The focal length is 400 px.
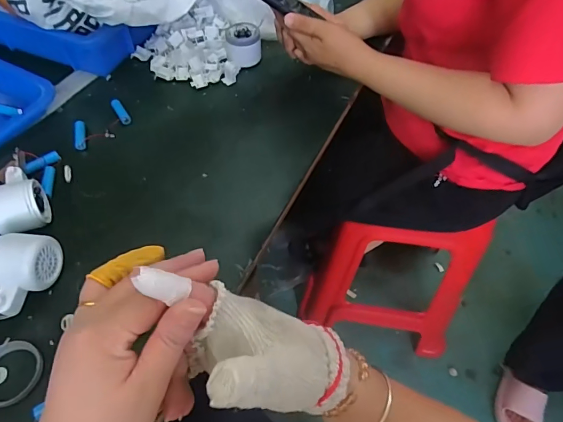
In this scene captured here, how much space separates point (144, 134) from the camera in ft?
1.929

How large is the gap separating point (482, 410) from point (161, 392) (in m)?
1.094

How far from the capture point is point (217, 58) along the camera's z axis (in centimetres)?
66.4

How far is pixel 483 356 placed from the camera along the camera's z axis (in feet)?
3.654

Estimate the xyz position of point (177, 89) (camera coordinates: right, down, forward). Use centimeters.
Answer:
(-16.5, -19.3, 64.0)

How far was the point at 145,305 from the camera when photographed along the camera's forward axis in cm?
23.1

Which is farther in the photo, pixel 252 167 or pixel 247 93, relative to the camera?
pixel 247 93

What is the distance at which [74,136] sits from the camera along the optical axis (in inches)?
22.25

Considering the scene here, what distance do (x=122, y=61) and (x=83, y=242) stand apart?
36.7cm

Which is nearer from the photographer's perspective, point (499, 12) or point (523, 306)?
point (499, 12)

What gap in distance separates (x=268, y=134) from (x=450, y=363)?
2.855 feet

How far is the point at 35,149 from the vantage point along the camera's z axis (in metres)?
0.535

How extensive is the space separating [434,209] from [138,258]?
518 mm

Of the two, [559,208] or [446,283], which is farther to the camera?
[559,208]

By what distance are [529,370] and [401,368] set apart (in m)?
0.307

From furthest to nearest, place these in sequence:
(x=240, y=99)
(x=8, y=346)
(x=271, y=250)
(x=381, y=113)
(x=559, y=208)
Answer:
(x=559, y=208) → (x=271, y=250) → (x=381, y=113) → (x=240, y=99) → (x=8, y=346)

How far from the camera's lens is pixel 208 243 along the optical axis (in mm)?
468

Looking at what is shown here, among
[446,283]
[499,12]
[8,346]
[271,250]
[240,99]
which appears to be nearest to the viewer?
[8,346]

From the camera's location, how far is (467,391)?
1.066m

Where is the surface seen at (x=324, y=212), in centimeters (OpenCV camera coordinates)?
(11.3, 0.5, 105.9)

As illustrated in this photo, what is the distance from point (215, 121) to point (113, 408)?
1.515 feet

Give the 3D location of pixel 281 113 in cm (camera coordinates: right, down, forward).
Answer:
(0.0, -15.1, 62.5)

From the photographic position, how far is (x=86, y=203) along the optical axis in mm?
495
